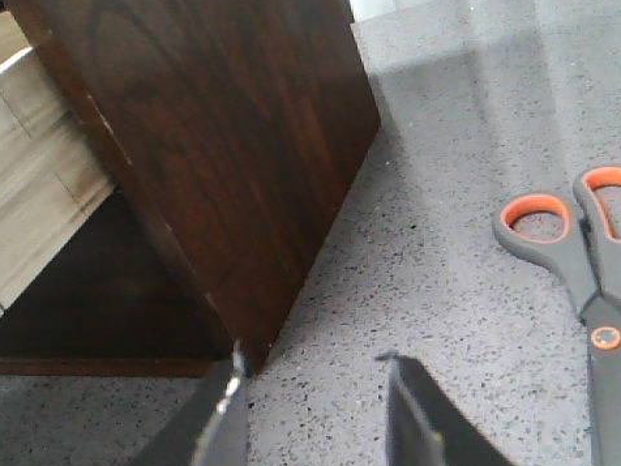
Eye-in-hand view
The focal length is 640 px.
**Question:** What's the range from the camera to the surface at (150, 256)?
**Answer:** I'd estimate 28.3 cm.

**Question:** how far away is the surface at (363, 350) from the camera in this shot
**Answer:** 30.2 cm from the camera.

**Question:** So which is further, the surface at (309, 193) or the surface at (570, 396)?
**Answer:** Looks like the surface at (309, 193).

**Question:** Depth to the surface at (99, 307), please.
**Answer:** The depth is 32.2 cm.

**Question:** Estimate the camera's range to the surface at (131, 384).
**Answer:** 34.6 cm, roughly.

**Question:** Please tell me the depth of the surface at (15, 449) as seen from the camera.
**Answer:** Somewhere near 33.9 cm.

